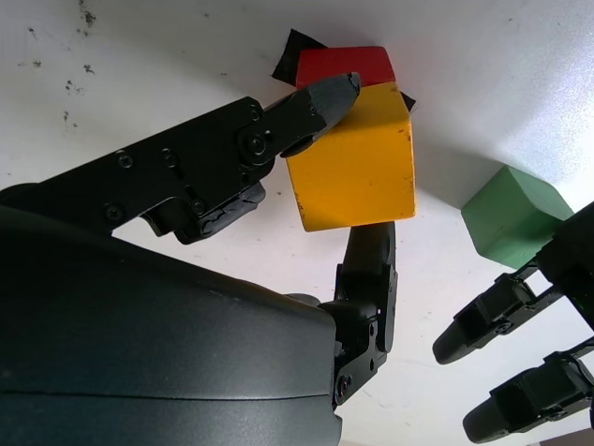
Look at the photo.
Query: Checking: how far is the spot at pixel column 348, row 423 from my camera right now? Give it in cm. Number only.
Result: 58.4
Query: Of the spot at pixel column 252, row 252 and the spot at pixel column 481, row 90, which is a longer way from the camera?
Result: spot at pixel column 252, row 252
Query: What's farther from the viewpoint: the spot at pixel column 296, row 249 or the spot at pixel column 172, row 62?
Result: spot at pixel column 296, row 249
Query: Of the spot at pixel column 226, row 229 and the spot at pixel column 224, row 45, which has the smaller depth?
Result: spot at pixel column 224, row 45
